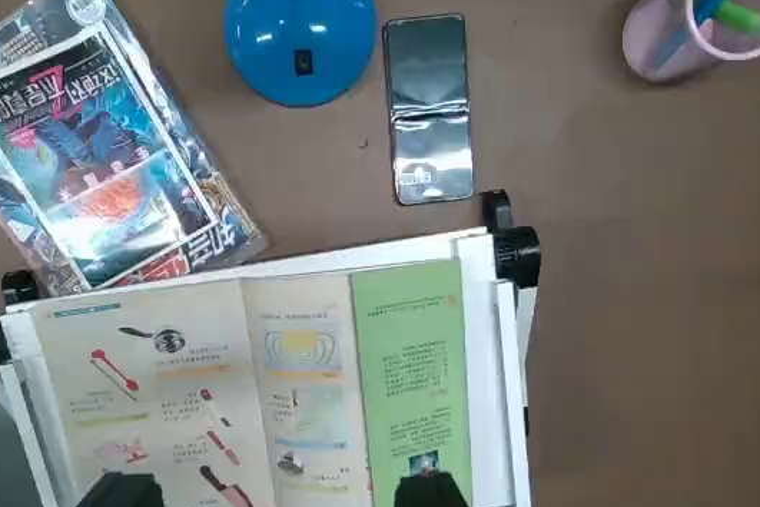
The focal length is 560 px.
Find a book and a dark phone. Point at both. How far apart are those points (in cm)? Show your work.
Book: pixel (276, 400), depth: about 43.2 cm
Dark phone: pixel (422, 47), depth: about 50.8 cm
Gap across the image: about 33.8 cm
Depth gap = 50.8 - 43.2 = 7.6 cm
Straight-line distance = sqrt(gap across the image^2 + depth gap^2) = sqrt(33.8^2 + 7.6^2) = 34.6 cm
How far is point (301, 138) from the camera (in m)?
0.532
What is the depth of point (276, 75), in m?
0.509
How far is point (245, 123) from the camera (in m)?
0.529
